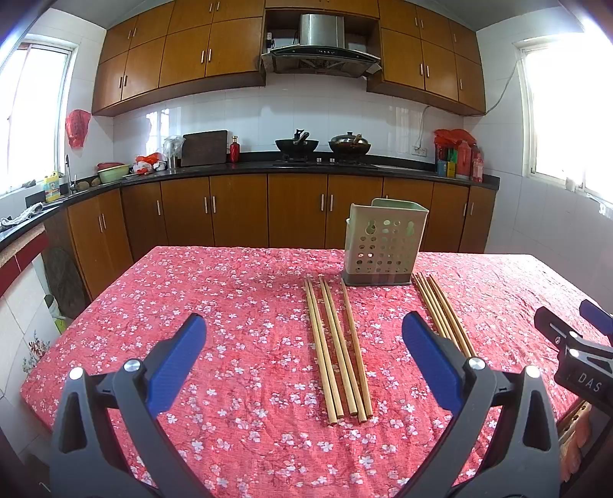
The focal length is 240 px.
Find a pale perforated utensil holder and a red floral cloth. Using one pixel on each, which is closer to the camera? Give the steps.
Pale perforated utensil holder: pixel (386, 230), depth ~ 36.4 cm
Red floral cloth: pixel (248, 421), depth ~ 17.1 cm
Depths: 17.1 < 36.4
Closer: red floral cloth
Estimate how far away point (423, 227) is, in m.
0.361
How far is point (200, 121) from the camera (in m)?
1.704
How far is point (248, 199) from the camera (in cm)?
144.7
